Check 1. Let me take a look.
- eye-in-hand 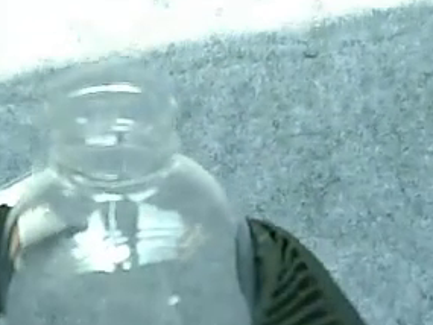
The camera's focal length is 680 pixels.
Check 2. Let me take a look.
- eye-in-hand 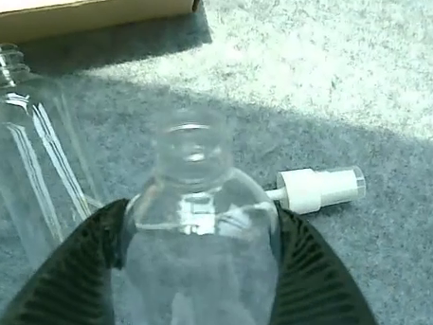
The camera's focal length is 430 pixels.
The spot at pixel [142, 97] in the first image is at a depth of two hundred forty-eight millimetres.
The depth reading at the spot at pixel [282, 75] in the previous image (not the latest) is two hundred sixty millimetres.
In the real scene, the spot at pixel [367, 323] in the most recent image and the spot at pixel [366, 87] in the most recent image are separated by one hundred eighty millimetres, point to point.
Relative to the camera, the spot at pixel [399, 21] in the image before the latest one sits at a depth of two hundred sixty-nine millimetres.
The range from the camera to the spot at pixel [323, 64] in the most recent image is two hundred thirty-six millimetres.
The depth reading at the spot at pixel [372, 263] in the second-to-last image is two hundred seventy-four millimetres.
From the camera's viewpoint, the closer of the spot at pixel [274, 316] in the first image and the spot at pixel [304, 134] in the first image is the spot at pixel [274, 316] in the first image.
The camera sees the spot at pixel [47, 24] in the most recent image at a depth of one hundred ninety-five millimetres.
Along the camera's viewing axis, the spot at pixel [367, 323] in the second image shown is eighty-three millimetres out.
